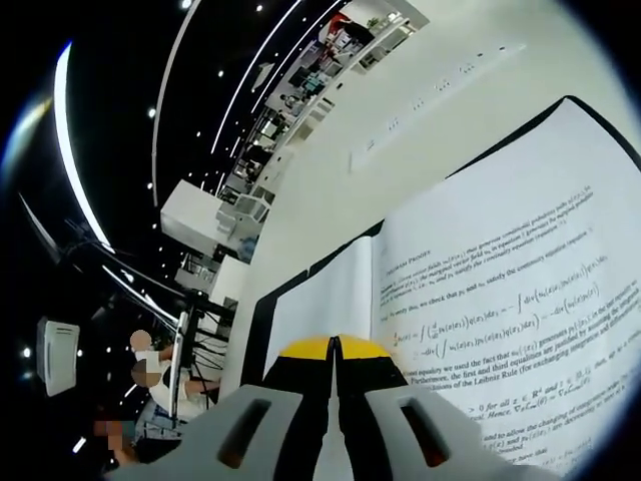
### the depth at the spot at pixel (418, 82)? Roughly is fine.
Looks like 22 cm.

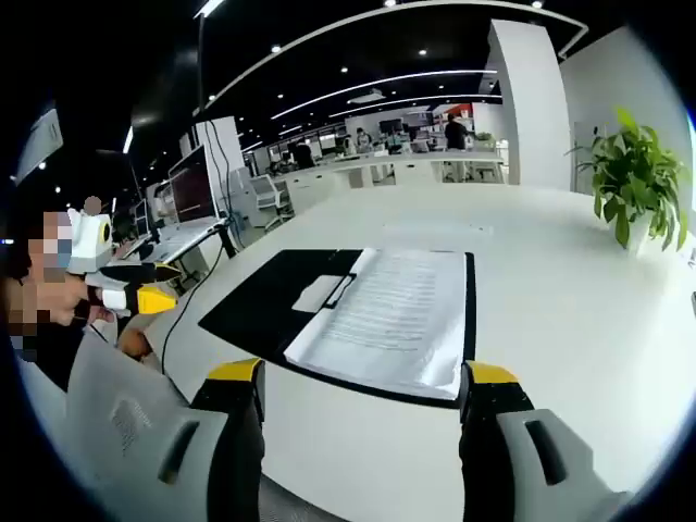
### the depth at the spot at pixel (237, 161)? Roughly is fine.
Looks like 384 cm.

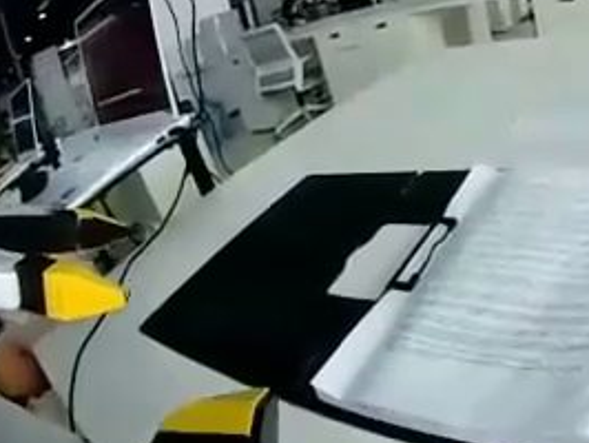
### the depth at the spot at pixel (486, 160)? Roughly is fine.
Looks like 49 cm.

